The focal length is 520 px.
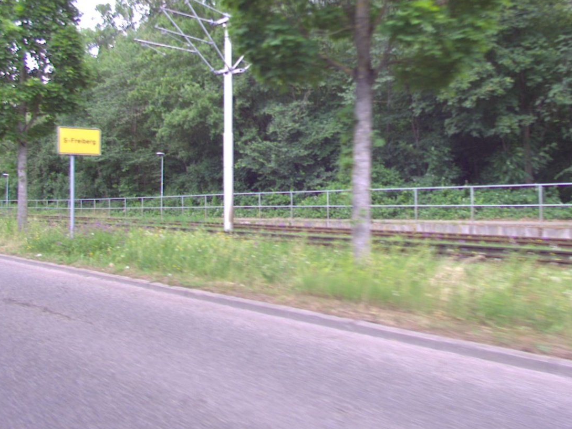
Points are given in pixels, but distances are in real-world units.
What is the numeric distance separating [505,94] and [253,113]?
15.7 m

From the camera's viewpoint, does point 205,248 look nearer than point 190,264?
No

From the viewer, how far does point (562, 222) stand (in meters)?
17.1

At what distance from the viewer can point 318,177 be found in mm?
26147

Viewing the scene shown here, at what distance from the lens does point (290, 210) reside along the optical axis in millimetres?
26374

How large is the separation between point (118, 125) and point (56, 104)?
24.1 m

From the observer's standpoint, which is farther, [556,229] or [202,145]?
[202,145]

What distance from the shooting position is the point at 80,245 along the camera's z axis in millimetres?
11959

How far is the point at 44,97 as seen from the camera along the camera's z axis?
615 inches

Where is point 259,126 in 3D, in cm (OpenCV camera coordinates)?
(-147, -480, 2914)

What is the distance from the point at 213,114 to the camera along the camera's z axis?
2711 cm

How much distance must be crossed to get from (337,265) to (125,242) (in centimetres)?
600

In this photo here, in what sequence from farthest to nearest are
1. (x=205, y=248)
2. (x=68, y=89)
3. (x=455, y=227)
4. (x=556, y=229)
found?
(x=68, y=89) > (x=455, y=227) > (x=556, y=229) > (x=205, y=248)

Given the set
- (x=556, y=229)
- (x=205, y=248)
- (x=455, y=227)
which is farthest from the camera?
(x=455, y=227)

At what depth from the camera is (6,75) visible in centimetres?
1635

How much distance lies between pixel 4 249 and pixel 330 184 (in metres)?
15.2

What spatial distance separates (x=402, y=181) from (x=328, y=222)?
4.16 meters

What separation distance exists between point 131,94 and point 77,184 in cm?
1041

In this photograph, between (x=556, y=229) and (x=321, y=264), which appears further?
(x=556, y=229)

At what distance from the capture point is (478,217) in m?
19.4

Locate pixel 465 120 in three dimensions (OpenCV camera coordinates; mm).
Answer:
(6688, -3395, 18998)

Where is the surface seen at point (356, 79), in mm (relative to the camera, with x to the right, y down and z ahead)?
(1011, -1877, 7351)

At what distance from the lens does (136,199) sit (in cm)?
3902
